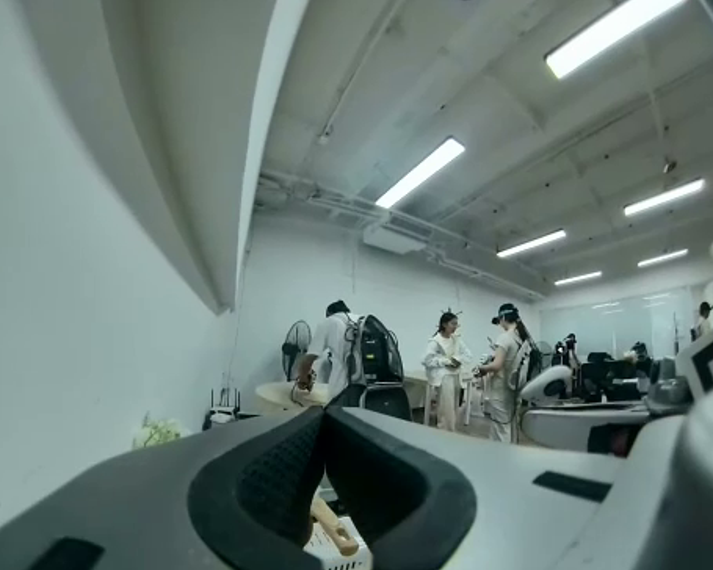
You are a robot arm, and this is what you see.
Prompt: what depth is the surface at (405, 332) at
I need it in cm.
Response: About 399.0 cm

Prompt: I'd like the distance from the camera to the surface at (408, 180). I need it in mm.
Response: About 2306 mm

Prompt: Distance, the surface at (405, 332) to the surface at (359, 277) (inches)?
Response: About 47.9 in

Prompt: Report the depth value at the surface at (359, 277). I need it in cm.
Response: About 380.9 cm

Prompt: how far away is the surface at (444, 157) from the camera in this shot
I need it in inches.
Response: About 76.9 in

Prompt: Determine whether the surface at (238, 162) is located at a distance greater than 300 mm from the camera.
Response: Yes

